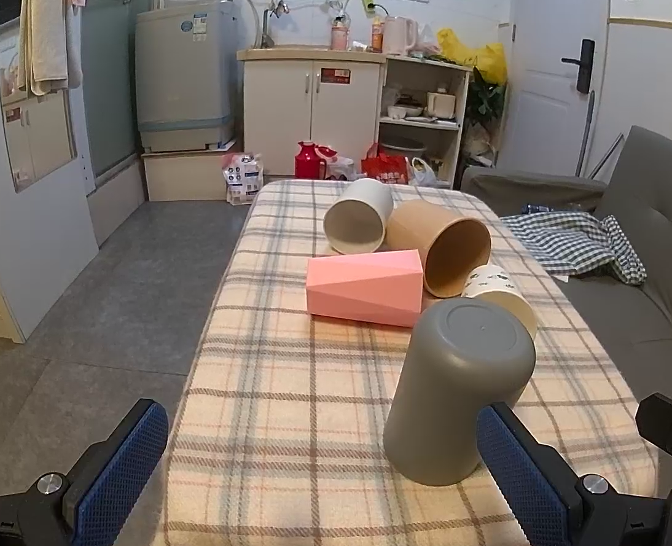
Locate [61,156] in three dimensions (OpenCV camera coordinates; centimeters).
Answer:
(-100.0, -44.9, 107.3)

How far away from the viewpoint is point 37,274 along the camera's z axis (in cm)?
97.9

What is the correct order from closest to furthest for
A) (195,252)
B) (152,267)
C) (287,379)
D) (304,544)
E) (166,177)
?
(304,544), (287,379), (152,267), (195,252), (166,177)

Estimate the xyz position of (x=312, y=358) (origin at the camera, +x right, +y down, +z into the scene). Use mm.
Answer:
(-18, 67, 290)

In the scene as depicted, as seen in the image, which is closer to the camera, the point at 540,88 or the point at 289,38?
the point at 540,88

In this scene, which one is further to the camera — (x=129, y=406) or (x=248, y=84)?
(x=248, y=84)

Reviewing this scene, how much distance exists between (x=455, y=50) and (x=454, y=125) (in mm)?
481

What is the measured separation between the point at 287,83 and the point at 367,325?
1746mm

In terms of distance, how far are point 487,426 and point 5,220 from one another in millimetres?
1263

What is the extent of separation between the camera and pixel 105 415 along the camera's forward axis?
73.9 centimetres

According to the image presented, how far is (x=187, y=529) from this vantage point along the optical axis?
0.543 ft

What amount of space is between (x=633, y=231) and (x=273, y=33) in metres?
2.067

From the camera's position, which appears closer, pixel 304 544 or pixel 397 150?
pixel 304 544

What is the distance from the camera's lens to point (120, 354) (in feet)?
3.013

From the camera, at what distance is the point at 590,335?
0.334m

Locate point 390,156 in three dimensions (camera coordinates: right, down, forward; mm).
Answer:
(294, -629, 1952)

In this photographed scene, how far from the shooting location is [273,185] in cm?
63.4

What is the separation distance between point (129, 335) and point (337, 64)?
1.548 metres

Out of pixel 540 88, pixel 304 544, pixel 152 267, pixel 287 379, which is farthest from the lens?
pixel 540 88

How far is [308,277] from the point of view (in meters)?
0.311

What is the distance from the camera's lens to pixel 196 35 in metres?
1.462

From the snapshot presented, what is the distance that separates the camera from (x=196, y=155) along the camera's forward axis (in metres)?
1.796

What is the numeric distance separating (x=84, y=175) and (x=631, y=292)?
195.7cm
